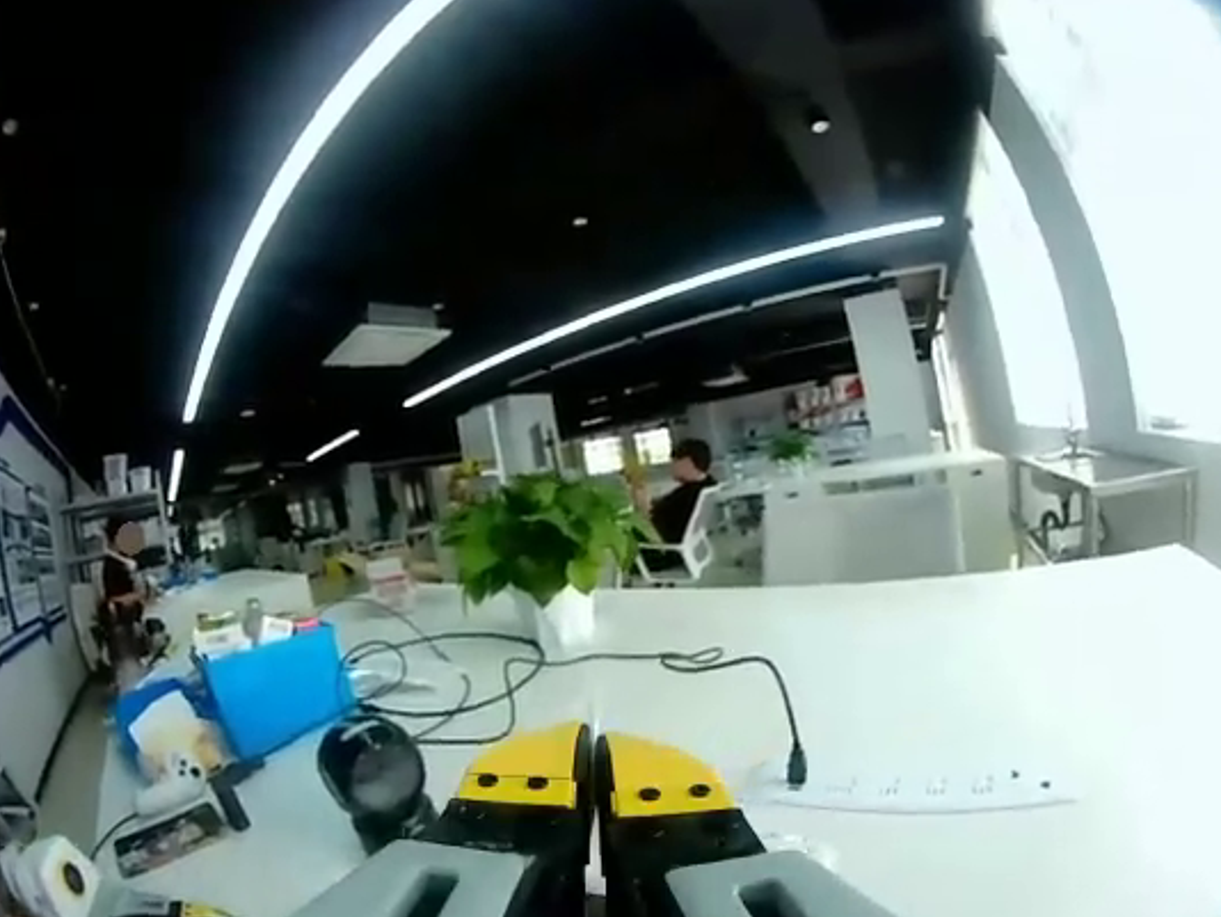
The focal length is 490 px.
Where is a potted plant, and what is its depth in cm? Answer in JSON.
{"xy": [538, 538], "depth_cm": 76.7}
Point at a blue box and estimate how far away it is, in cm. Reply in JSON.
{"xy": [284, 687], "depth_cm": 52.5}
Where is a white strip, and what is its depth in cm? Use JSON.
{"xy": [920, 222], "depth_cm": 277.4}
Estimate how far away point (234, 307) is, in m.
2.351
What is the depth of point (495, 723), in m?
0.564
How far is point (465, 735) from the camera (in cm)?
53.9
